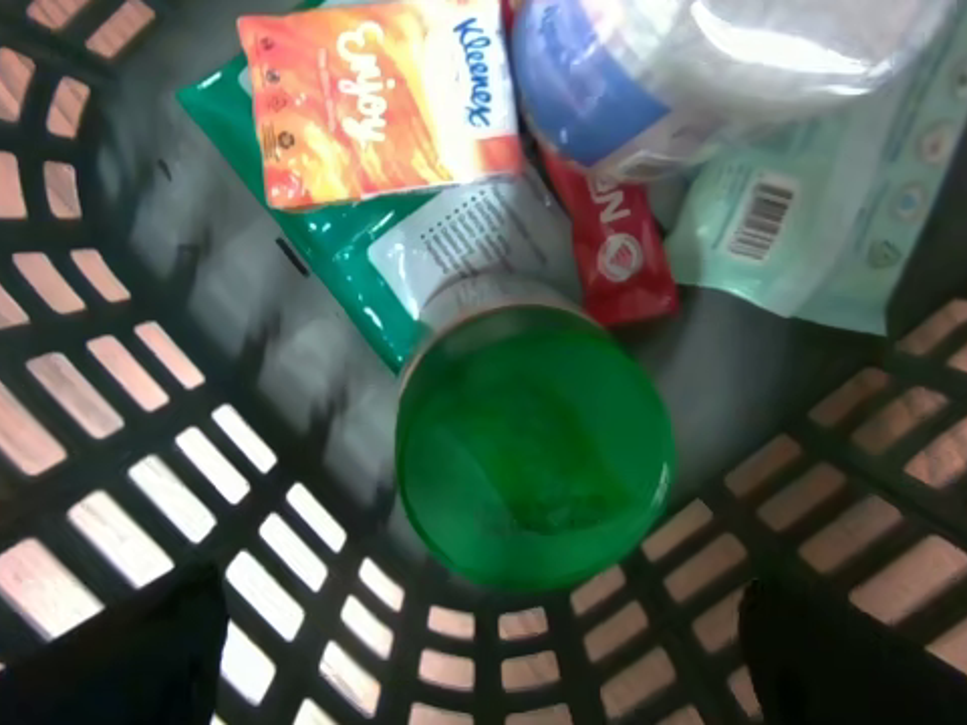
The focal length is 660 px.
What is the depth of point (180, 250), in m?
0.23
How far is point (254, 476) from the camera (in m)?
0.20
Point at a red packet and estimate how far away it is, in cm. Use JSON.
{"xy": [621, 240], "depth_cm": 20.8}
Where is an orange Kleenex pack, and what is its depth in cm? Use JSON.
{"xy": [383, 101], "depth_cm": 18.1}
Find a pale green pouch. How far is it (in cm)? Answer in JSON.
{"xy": [818, 202], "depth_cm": 20.6}
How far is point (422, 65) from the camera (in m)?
0.18
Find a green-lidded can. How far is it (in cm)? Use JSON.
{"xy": [532, 448], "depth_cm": 15.0}
